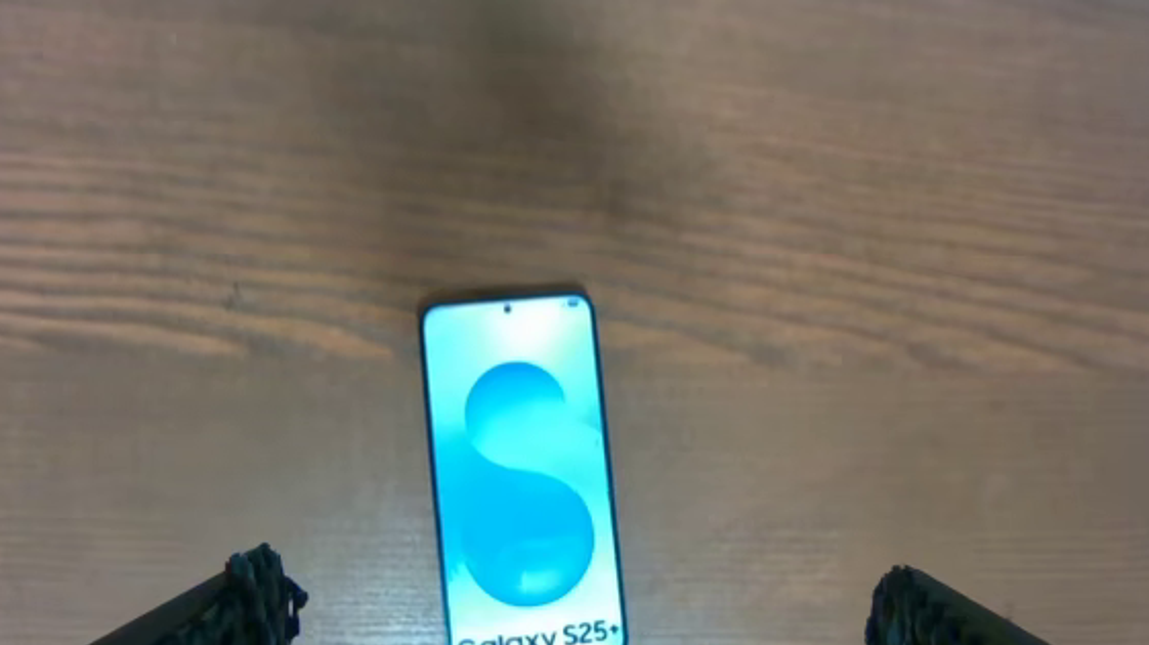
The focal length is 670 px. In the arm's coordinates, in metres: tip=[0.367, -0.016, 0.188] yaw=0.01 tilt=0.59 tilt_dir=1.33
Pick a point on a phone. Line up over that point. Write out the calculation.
Phone: at (508, 340)
Spot straight below the gripper: (503, 501)
Offset right in the picture ≈ 0.001 m
Offset up in the picture ≈ 0.067 m
Picture right, in the arm's axes = (cos(yaw), sin(yaw)) = (cos(0.01), sin(0.01)) = (1.000, 0.010)
Picture up, in the arm's axes = (-sin(yaw), cos(yaw)) = (-0.010, 1.000)
Move = offset right * picture right + offset up * picture up = 0.001 * (1.000, 0.010) + 0.067 * (-0.010, 1.000) = (0.000, 0.067) m
Goal = tip + move = (0.367, -0.016) + (0.000, 0.067) = (0.367, 0.051) m
Distance to move = sqrt(0.000^2 + 0.067^2) = 0.067 m
Lined up already (within 0.02 m)? 0.067 >= 0.02, so no
